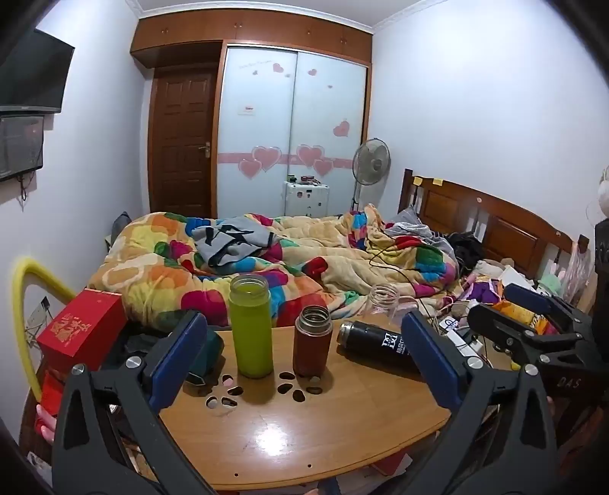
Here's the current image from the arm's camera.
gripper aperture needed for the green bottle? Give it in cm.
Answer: 5.8 centimetres wide.
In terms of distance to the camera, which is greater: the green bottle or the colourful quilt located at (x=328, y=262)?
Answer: The colourful quilt.
